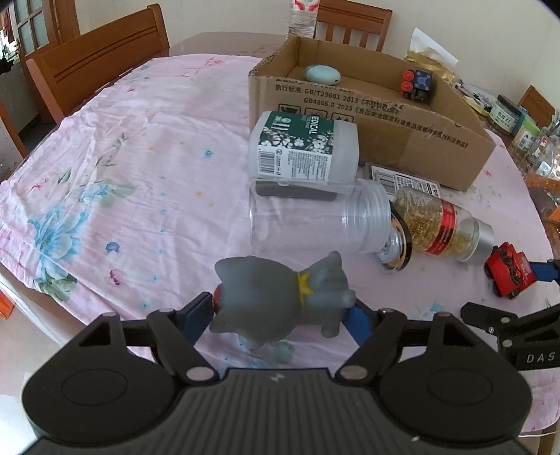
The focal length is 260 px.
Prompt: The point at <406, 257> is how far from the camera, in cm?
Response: approximately 15.8 cm

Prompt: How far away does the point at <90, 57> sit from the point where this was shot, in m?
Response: approximately 0.353 m

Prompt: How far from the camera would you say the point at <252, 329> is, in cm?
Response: approximately 12.2 cm

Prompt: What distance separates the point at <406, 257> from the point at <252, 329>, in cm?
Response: approximately 10.9 cm

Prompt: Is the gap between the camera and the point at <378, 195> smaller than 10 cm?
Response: no

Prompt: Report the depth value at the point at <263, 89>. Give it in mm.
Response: approximately 201 mm

